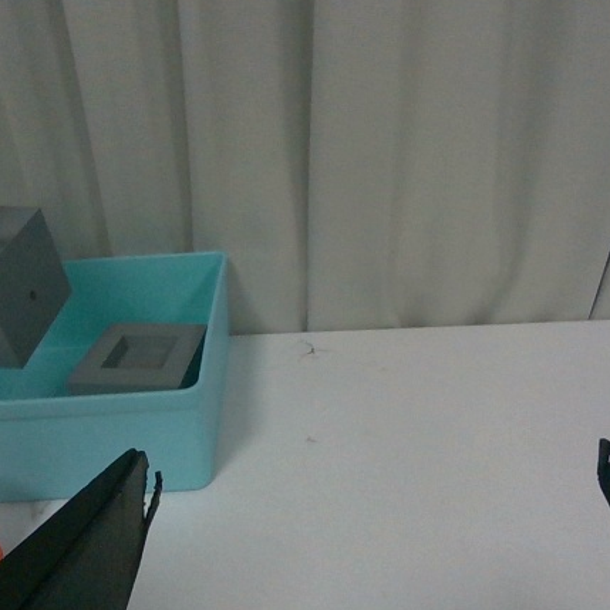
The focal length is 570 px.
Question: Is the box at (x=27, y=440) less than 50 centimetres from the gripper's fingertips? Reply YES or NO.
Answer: YES

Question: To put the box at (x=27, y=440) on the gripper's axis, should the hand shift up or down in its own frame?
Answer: down

